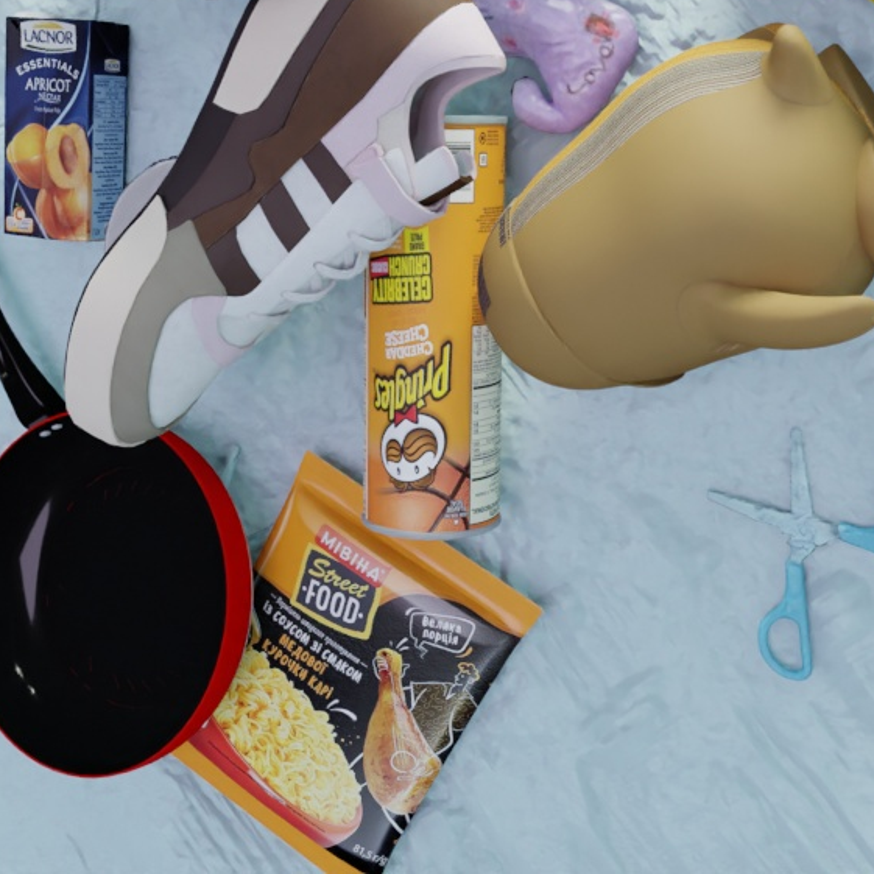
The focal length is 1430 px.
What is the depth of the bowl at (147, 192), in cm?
80.0
